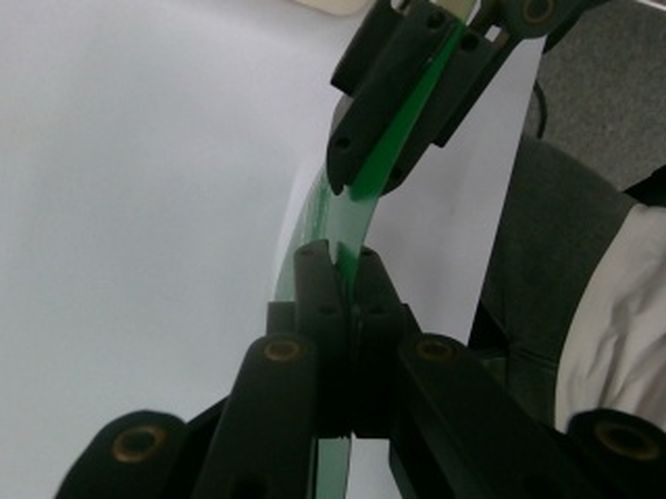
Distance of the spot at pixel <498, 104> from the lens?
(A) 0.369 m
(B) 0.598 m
A
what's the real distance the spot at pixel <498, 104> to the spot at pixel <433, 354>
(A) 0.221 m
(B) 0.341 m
B
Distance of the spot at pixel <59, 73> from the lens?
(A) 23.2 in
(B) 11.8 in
B
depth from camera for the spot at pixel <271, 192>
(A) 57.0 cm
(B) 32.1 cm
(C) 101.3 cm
B
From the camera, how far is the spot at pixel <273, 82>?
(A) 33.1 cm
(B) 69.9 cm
A
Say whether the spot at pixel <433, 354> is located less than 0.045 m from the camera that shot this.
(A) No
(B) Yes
A
